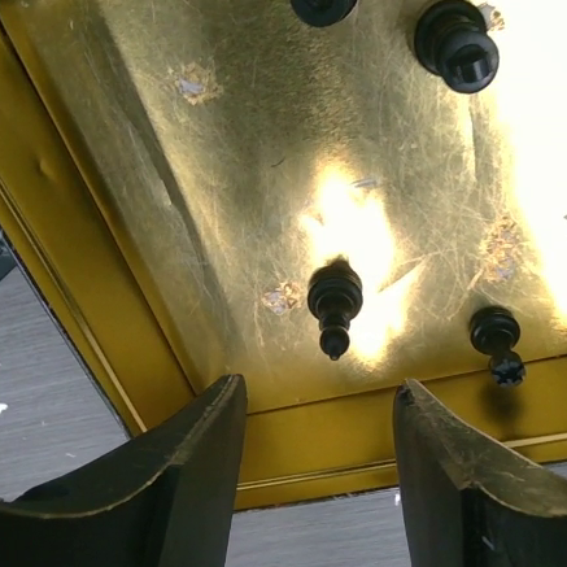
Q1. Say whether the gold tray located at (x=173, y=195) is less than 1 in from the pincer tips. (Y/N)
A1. N

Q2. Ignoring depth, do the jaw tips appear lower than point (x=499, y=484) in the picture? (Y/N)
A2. N

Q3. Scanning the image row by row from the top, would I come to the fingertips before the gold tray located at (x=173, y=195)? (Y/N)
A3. N

